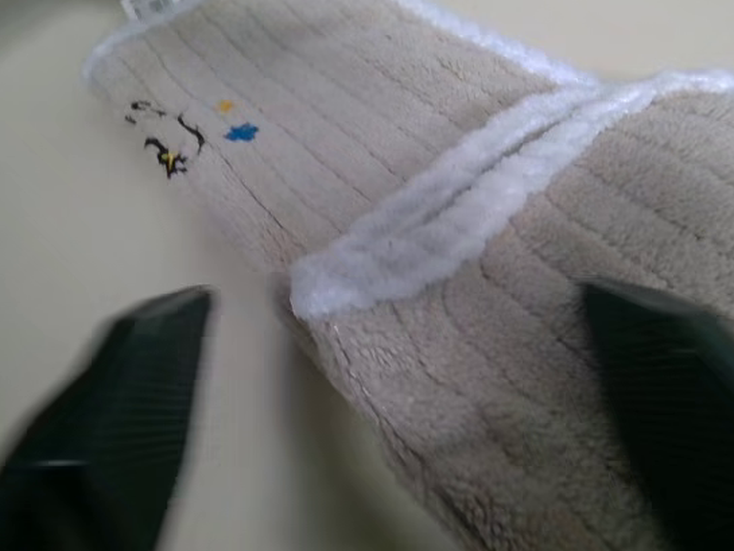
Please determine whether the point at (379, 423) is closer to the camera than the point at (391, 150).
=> yes
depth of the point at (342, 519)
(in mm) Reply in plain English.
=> Estimated at 101 mm.
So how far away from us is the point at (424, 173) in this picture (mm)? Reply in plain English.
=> Roughly 132 mm from the viewpoint.
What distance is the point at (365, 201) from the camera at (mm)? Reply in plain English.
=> That's 143 mm.
